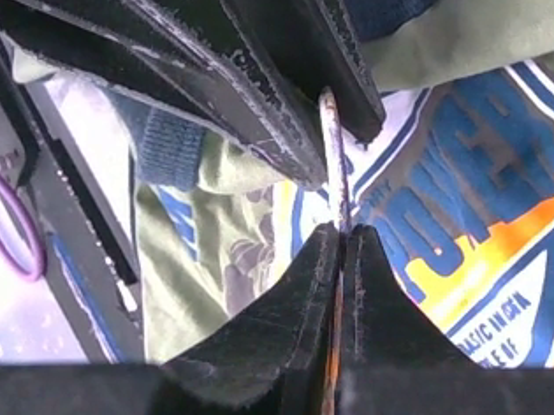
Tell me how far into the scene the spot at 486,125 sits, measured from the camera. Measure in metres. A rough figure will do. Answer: 0.18
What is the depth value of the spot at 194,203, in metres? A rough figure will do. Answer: 0.30
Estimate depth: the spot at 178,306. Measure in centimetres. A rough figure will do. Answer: 32
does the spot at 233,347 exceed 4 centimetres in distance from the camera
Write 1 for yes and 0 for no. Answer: 1
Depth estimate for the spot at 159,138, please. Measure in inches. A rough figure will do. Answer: 7
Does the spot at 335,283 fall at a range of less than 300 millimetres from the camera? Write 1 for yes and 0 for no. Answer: 1
